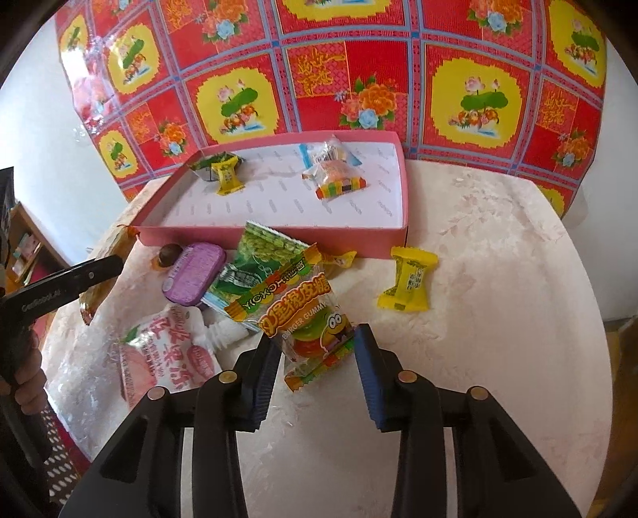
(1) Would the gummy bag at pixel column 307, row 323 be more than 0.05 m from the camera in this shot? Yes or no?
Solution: Yes
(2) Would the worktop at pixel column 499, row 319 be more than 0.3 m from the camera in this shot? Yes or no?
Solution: No
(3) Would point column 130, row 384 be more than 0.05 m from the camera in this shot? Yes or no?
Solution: Yes
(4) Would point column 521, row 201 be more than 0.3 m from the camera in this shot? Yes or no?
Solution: No
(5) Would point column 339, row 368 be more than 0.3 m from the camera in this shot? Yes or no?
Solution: No
